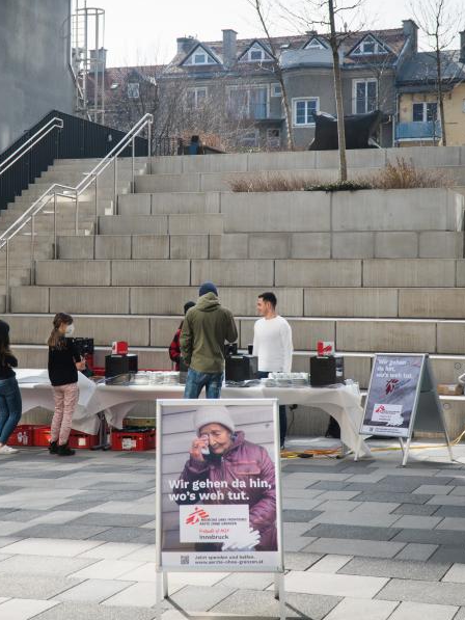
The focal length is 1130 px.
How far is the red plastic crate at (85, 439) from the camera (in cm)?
1448.4
